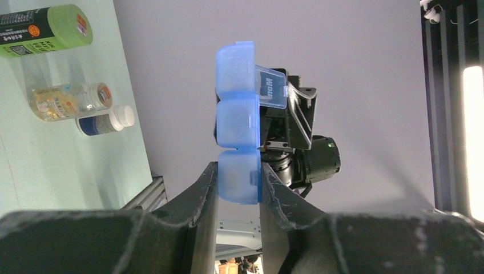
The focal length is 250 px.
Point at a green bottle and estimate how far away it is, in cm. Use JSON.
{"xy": [45, 29], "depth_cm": 29.3}
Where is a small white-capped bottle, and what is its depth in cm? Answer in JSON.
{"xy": [103, 124], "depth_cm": 43.5}
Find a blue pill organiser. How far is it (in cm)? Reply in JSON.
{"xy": [251, 85], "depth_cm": 12.4}
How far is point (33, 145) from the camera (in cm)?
33.6
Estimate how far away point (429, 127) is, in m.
0.84
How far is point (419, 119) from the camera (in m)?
0.83
